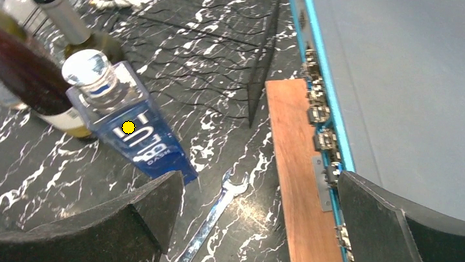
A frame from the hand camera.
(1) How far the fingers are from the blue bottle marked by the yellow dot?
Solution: 177 mm
